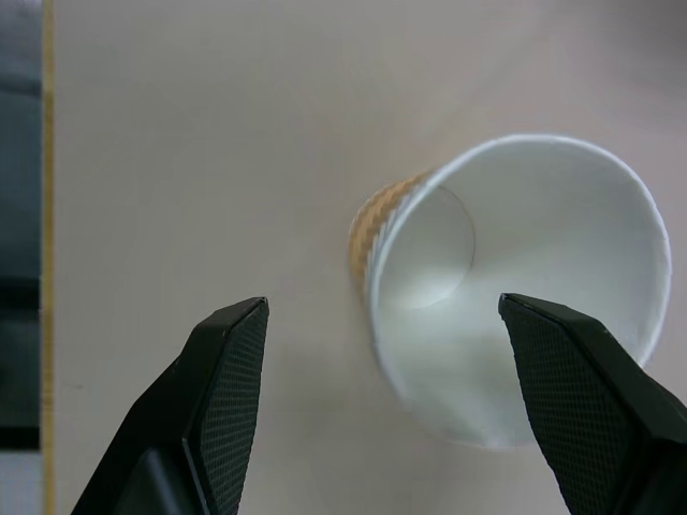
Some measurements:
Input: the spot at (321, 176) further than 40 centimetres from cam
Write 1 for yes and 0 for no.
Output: 0
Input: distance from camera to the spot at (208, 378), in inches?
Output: 2.6
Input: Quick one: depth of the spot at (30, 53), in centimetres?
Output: 14.4
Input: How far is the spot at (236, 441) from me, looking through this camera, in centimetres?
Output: 7.4
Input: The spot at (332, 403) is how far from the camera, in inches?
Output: 6.8
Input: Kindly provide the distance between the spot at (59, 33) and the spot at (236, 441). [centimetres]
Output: 15.1
